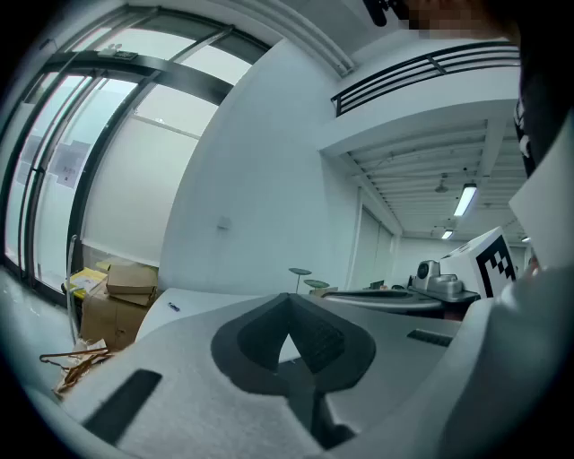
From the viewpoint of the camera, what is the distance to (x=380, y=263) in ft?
11.986

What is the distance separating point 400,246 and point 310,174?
17.504 feet

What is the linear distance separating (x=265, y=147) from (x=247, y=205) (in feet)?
1.904

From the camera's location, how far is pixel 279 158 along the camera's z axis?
4.044 ft

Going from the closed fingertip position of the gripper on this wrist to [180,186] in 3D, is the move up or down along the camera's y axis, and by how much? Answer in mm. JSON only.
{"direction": "up", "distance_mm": 322}

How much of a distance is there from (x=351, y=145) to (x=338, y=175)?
1.764ft

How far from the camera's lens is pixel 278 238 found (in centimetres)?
125.1

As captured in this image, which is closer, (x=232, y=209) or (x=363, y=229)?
(x=232, y=209)

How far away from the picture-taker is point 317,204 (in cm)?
156.6

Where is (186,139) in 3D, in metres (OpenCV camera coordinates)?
(-0.980, -0.844, 1.000)

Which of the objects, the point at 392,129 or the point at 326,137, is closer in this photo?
the point at 392,129

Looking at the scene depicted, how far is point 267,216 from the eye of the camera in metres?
1.179

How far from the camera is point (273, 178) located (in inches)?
47.19

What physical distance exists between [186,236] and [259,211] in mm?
597

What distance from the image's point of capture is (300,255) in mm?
1421

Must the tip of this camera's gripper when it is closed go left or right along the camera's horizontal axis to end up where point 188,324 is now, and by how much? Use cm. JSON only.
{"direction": "left", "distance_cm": 6.1}

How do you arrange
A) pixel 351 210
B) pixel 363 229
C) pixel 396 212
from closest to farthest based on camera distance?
pixel 351 210 → pixel 363 229 → pixel 396 212

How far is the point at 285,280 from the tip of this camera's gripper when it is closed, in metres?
1.295

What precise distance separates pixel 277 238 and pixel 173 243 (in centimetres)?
83.2

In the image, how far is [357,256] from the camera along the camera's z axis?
2.590 m

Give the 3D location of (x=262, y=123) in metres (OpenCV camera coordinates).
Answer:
(-0.237, -0.988, 1.106)

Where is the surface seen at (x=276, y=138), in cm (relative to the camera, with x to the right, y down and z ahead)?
(-10.3, -87.3, 120.9)

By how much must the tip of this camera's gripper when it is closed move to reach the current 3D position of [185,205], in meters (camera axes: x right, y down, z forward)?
(-0.693, -0.190, 0.672)

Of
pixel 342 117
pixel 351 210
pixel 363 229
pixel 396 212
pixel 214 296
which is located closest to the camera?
pixel 214 296

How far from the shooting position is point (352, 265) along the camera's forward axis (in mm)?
2054

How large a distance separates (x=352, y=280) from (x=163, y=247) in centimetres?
300.5

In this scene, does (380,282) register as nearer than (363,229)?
No
